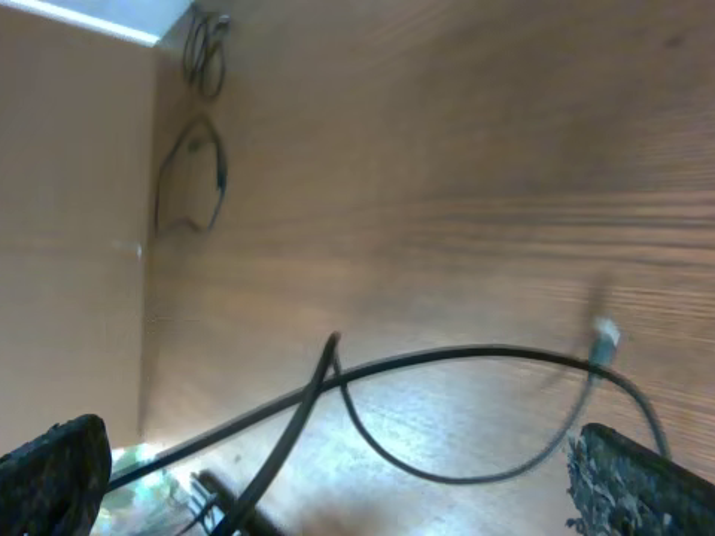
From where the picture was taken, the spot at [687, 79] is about 23.8 cm away.
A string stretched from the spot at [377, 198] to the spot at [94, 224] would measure 71.4 cm.
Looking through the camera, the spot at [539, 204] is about 29.7 cm away.
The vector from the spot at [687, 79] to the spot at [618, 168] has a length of 5.0 cm.
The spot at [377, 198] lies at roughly 41.5 cm from the camera.
